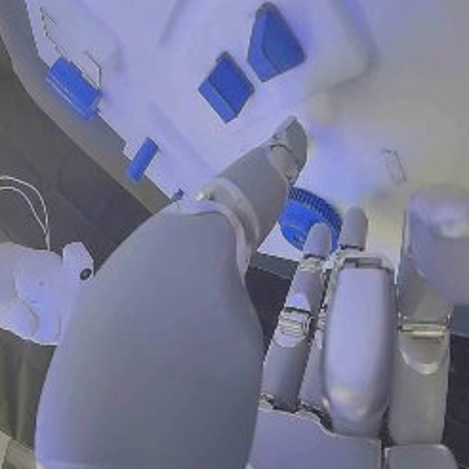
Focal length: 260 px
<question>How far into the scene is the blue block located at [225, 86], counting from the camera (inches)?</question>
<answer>4.4 in, roughly.</answer>
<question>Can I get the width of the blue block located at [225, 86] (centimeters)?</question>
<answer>About 2.0 cm, judging by the image.</answer>
